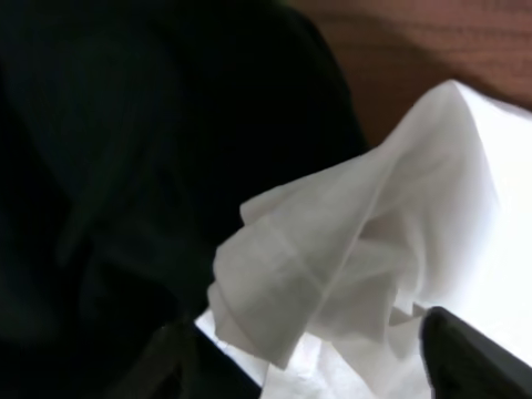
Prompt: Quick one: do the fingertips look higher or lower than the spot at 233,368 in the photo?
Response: The fingertips are higher in the photo.

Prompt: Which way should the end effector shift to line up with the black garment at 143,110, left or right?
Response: I'd say left.

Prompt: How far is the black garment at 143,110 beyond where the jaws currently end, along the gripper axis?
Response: Looks like 0.093 m.

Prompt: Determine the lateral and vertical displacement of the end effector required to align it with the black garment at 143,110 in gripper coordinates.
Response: Go 0.075 m to the left and 0.037 m up.

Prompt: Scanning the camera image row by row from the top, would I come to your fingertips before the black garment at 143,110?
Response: No.

